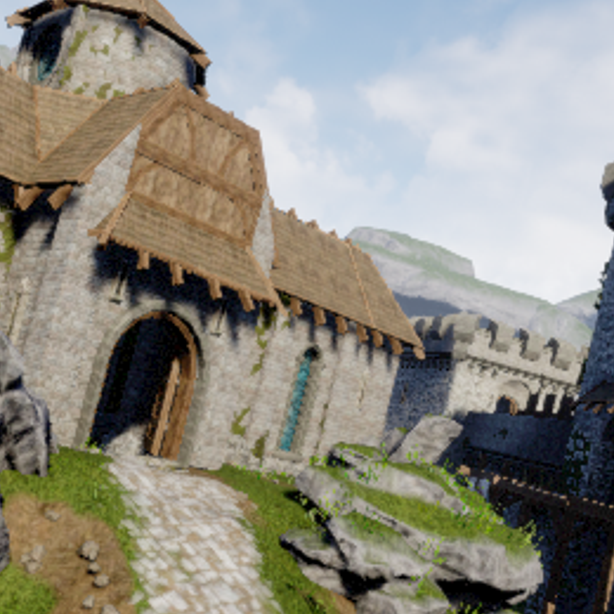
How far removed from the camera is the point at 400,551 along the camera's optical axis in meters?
16.2

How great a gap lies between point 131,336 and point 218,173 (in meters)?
10.4

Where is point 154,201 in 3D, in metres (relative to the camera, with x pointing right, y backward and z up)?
(-3.76, -18.06, 2.56)

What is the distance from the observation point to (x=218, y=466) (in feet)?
67.5

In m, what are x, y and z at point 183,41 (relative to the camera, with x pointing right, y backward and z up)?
(-3.76, -22.20, 7.81)

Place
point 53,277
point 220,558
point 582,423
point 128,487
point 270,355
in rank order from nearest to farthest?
1. point 220,558
2. point 128,487
3. point 53,277
4. point 270,355
5. point 582,423

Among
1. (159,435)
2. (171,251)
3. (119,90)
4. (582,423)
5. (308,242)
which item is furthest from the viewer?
(582,423)

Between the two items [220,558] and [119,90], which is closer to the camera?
[220,558]

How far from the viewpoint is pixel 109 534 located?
13421 mm

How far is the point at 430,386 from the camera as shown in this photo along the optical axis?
62.2 m

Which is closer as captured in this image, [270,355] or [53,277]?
[53,277]

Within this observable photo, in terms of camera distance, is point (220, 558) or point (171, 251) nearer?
point (220, 558)

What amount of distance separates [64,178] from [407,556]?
11.1 meters

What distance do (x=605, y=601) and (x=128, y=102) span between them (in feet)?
78.0

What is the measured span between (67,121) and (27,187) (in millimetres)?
2774

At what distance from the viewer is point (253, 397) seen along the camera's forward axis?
2585 centimetres

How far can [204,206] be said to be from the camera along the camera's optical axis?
19.4 m

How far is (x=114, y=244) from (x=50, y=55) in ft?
27.5

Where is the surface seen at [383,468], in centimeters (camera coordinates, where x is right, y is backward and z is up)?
(161, -1846, -379)

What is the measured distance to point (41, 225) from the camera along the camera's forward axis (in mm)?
17933

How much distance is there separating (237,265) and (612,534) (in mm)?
18289

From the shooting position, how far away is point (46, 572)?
12.5 meters

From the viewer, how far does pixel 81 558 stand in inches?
507
